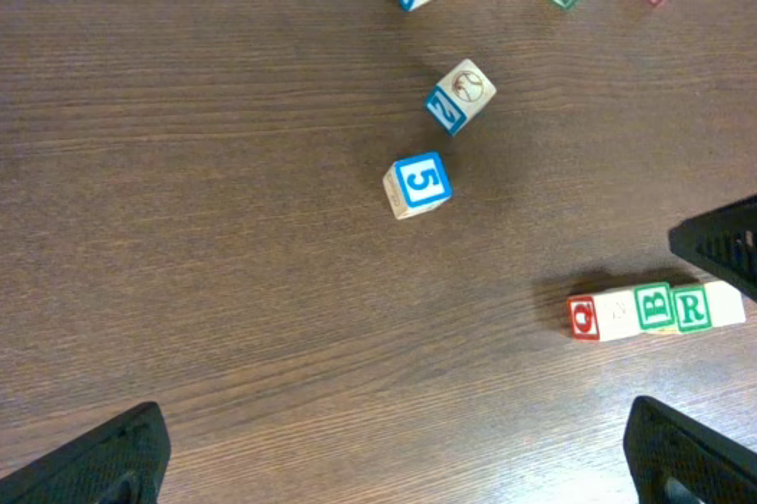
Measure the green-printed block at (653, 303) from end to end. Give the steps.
Real size ≈ 2.9 cm
Opposite edges: (650, 284), (659, 328)
Size in pixels = √((659 − 650)² + (328 − 284)²) = 45 px
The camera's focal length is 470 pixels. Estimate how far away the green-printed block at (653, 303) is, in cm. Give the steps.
Depth = focal length × real size / size in pixels = 470 × 2.9 / 45 = 30.3 cm
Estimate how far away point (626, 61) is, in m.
0.376
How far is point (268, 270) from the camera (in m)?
0.283
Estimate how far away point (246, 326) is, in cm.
27.6
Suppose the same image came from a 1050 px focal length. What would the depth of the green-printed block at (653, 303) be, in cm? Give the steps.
Depth = focal length × real size / size in pixels = 1050 × 2.9 / 45 = 67.7 cm
